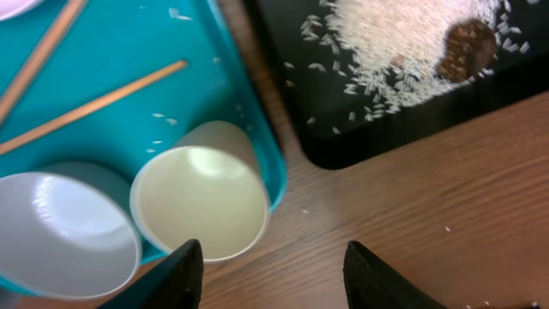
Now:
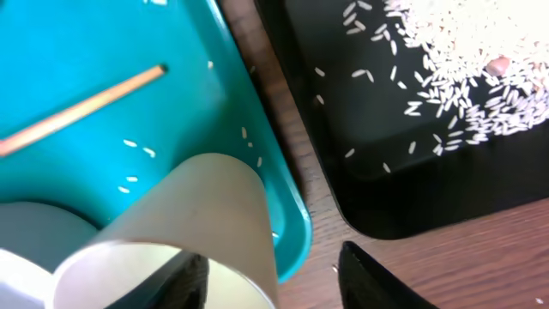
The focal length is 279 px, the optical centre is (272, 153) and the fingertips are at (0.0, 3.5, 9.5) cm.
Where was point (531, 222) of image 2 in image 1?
[433, 169]
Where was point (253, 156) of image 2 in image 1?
[244, 123]
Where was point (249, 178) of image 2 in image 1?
[243, 136]
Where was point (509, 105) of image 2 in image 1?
[408, 86]
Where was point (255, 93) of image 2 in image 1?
[246, 78]
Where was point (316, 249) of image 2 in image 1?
[291, 195]
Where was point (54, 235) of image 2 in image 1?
[103, 181]
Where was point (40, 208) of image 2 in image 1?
[88, 165]
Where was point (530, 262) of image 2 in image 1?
[437, 200]
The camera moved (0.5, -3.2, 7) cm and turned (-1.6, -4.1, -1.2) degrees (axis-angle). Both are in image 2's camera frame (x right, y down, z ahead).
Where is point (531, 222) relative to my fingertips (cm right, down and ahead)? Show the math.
Match in image 1: (433, 169)
Lens distortion: small
Without the rotation = (433, 169) rotated by (1.6, 4.1, 1.2) degrees = (460, 165)
Disparity in x = 460 - 531 = -71 px
Pixels from centre = 460 - 272 = 188 px
Depth = (focal length · move right - pixels from centre · move ahead) / disparity = (279 · 0.5 - 188 · 7) / (-71) = (139.5 - 1316) / (-71) = -1176.5 / (-71) = 16.6 cm
Right of the camera ≈ 15.6 cm
Down from the camera ≈ 4.2 cm
From the fingertips = (right, down, depth) - fingertips = (15.6, 4.2, 16.6) - (0.0, 3.5, 9.5) = (15.6, 0.7, 7.1) cm
If I closed now, would that point be between the fingertips? no
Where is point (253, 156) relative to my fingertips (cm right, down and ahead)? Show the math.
Match in image 1: (244, 123)
Lens distortion: small
Without the rotation = (244, 123) rotated by (1.6, 4.1, 1.2) degrees = (265, 115)
Disparity in y = 115 - 156 = -41 px
Pixels from centre = 115 - 153 = -38 px
Depth = (focal length · move down - pixels from centre · move ahead) / disparity = (279 · (-3.2) - (-38) · 7) / (-41) = (-892.8 - (-266)) / (-41) = -626.8 / (-41) = 15.3 cm
Right of the camera = (x - centre x) · depth / focal length = (253 - 272) · 15.3 / 279 = -1.0 cm
Down from the camera = (y - centre y) · depth / focal length = (156 - 153) · 15.3 / 279 = 0.2 cm
From the fingertips = (right, down, depth) - fingertips = (-1.0, 0.2, 15.3) - (0.0, 3.5, 9.5) = (-1.0, -3.3, 5.8) cm
If I closed now, would that point be between the fingertips? no
